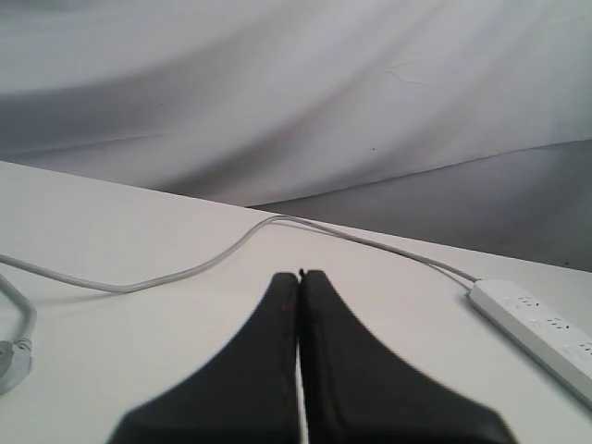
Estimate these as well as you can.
> Check which of the spot at 230,253 and the power strip at pixel 545,331 is farther from the camera.
My answer is the spot at 230,253.
> From where the camera sits, does the spot at 484,211 lie nearer than the spot at 81,231? (yes/no)
No.
> What's the length of the vector from the spot at 147,193 to the power strip at pixel 545,331?
Roughly 0.568m.
> Tell me the distance from the viewpoint to the spot at 23,419.
That's 0.325m.
> What's the camera's distance to the spot at 147,193?
Roughly 0.713m.
> What's the camera depth reading for the spot at 56,233?
Maybe 0.560m.
> How far is the spot at 411,261 located from the spot at 56,233?
0.475m or so.
